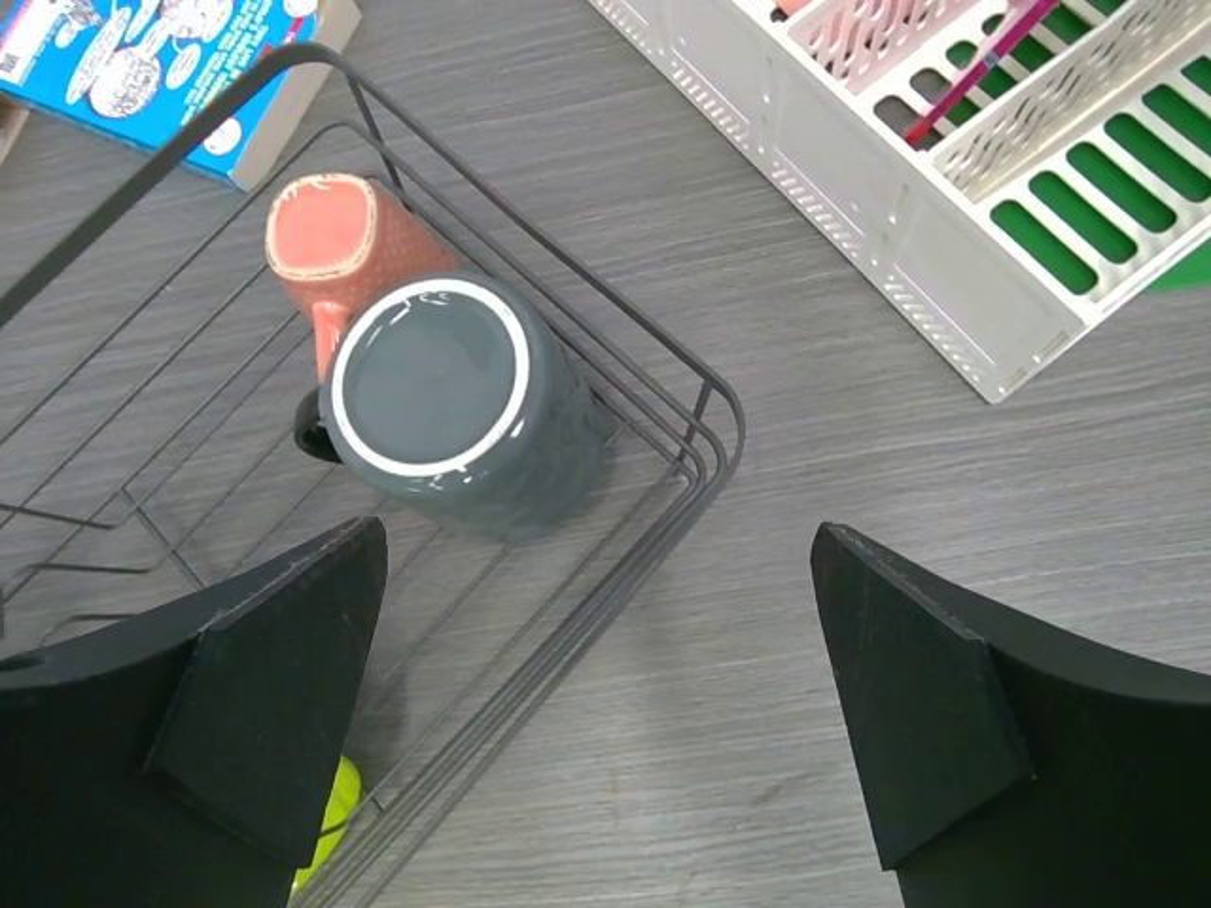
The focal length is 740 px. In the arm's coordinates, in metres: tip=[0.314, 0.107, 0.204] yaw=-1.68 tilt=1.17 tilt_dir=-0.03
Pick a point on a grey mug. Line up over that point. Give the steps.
Grey mug: pixel (455, 407)
Where the gripper would land: (671, 613)
Gap right in the image ≈ -0.062 m
Gap up in the image ≈ 0.060 m
Image right, in the arm's axes = (cos(yaw), sin(yaw)) = (cos(-1.68), sin(-1.68)) = (-0.109, -0.994)
Image up, in the arm's axes = (-sin(yaw), cos(yaw)) = (0.994, -0.109)
Move = gap right * image right + gap up * image up = -0.062 * (-0.109, -0.994) + 0.060 * (0.994, -0.109) = (0.066, 0.055) m
Target = tip + move = (0.314, 0.107) + (0.066, 0.055) = (0.380, 0.162) m
Length of the move = sqrt(0.066^2 + 0.055^2) = 0.086 m
Lined up before the move (within 0.02 m)? 0.086 >= 0.02, so no
